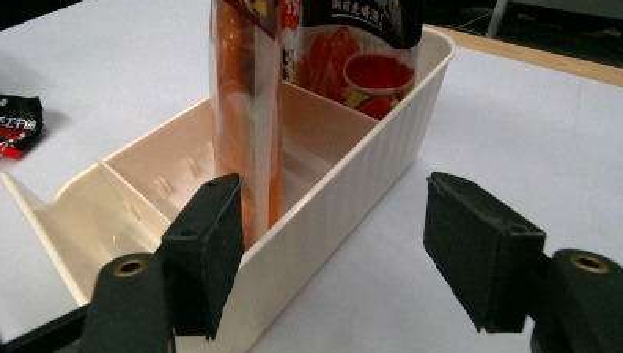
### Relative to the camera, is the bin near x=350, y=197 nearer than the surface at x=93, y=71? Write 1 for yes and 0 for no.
1

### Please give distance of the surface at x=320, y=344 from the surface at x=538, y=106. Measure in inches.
About 11.2 inches, straight-line.

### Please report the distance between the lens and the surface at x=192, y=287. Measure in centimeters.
It's about 6.9 centimeters away.

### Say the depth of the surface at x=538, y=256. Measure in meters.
Depth: 0.069 meters.

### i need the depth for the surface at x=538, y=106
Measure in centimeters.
31.3 centimeters or so.

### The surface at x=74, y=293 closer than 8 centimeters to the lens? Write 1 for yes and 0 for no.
0

